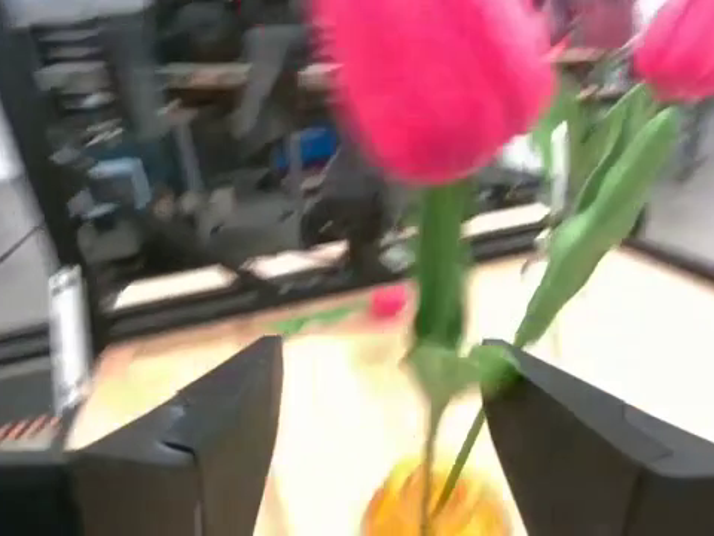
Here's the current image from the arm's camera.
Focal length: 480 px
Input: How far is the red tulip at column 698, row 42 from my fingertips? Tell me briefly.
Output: 155 millimeters.
